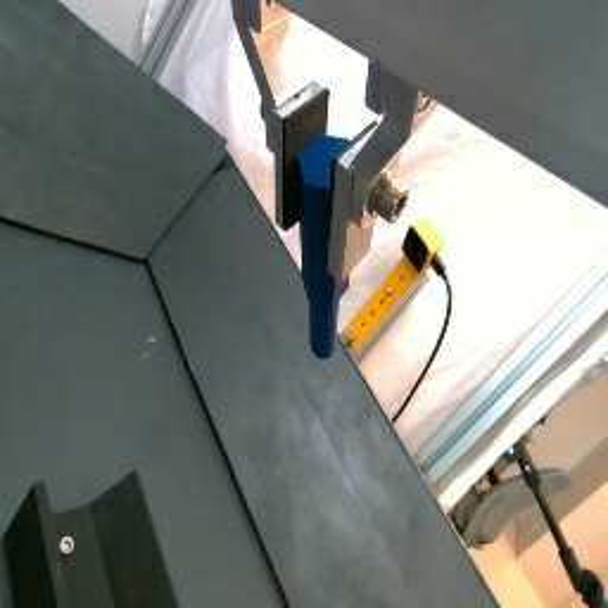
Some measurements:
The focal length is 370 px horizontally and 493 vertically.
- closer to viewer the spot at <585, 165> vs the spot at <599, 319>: The spot at <585, 165>.
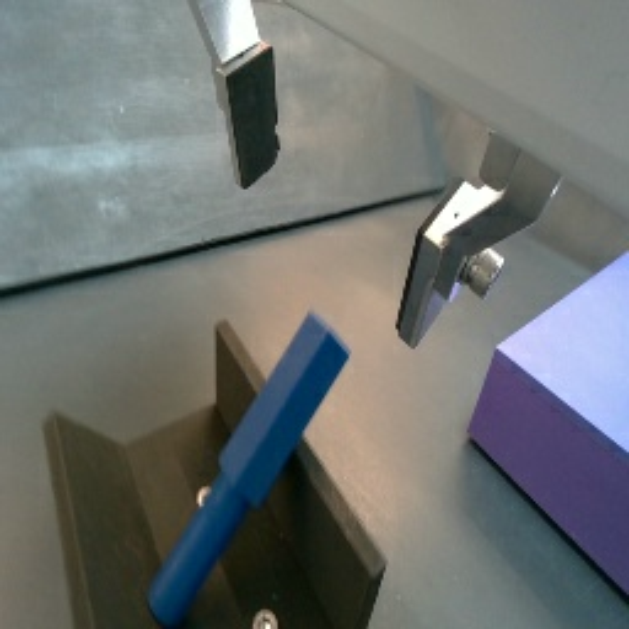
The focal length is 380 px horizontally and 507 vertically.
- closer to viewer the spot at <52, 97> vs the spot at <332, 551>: The spot at <332, 551>.
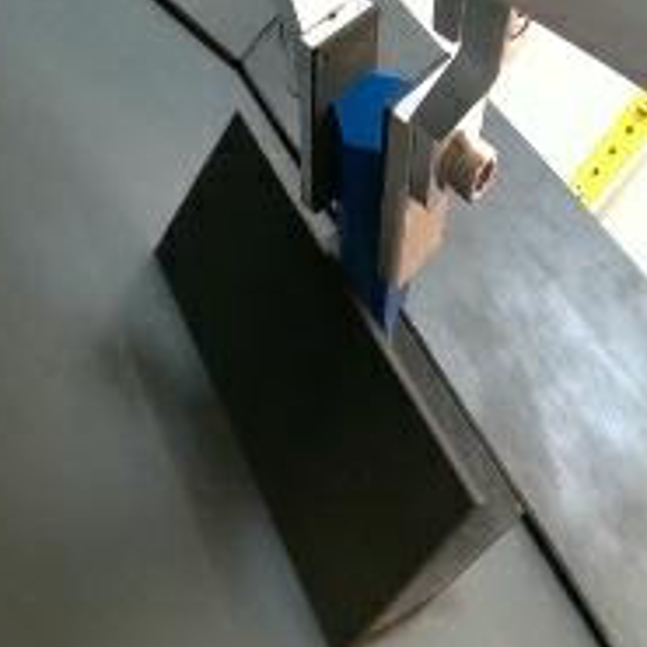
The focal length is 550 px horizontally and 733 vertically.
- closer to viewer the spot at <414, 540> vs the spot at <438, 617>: The spot at <414, 540>.
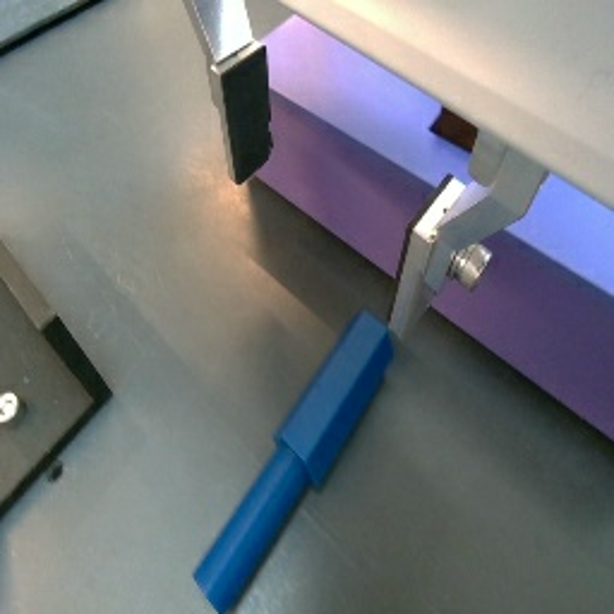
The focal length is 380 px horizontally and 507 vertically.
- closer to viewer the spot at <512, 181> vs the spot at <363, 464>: The spot at <512, 181>.
